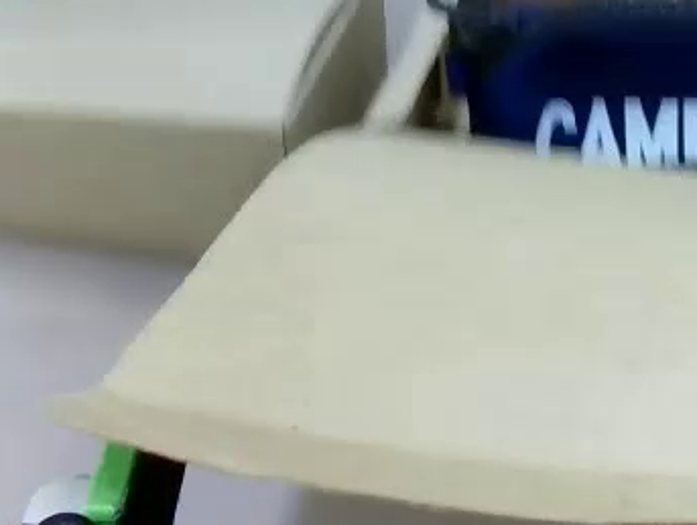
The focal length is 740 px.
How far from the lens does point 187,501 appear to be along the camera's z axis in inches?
10.78

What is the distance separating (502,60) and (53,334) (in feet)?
0.833

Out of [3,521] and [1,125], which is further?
[1,125]

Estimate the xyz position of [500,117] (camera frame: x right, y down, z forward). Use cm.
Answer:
(7.4, -7.0, 34.9)

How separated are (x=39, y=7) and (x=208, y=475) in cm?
27.9

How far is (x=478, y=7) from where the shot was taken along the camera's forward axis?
0.355 metres

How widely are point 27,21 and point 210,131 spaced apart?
16.1 centimetres

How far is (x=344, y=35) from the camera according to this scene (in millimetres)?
354

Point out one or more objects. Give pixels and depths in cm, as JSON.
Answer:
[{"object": "pouch", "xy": [673, 108], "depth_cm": 34.1}]

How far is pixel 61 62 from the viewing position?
33.6 cm

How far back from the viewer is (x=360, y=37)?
0.380 metres

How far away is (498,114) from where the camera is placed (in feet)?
1.142

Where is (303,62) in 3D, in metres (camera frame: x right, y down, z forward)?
(-0.020, -0.088, 0.318)

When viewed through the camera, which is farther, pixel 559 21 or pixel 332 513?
pixel 559 21

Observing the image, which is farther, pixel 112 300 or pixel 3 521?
pixel 112 300

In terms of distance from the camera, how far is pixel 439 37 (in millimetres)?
339

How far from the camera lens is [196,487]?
27.8 cm

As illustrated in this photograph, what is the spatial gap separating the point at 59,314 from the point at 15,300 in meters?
0.032
